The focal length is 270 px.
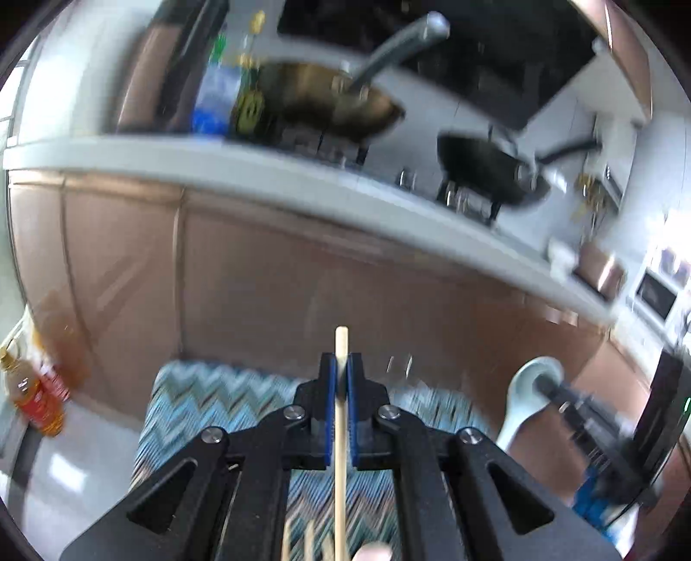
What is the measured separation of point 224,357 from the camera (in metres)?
0.40

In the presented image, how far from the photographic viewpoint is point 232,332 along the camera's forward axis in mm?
375

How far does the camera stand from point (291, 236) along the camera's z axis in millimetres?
304

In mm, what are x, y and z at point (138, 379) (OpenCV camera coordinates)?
(-439, 192, 425)

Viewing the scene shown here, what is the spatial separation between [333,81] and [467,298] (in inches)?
15.95

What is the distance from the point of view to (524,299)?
0.40 meters

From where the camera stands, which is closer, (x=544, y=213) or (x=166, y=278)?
(x=166, y=278)

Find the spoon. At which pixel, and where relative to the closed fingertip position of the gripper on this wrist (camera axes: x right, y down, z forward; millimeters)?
(529, 397), offset (165, 60, 46)

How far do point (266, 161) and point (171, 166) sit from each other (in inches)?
4.58

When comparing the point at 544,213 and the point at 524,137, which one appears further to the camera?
the point at 544,213

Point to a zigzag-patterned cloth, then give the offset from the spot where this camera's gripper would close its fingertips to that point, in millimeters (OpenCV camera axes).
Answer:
(207, 397), offset (-208, 131, 217)

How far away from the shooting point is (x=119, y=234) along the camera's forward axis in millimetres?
268

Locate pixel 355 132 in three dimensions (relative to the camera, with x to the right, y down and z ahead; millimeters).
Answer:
(27, -317, 464)

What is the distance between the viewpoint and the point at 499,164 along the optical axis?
1.404 ft

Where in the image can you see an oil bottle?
[34,397]

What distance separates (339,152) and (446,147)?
0.25m

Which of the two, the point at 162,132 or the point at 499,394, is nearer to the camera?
the point at 162,132

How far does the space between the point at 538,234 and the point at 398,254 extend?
108.5 cm

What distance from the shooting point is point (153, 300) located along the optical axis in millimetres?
331

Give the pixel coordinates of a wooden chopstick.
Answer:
(340, 431)

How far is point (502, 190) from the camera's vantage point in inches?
18.69
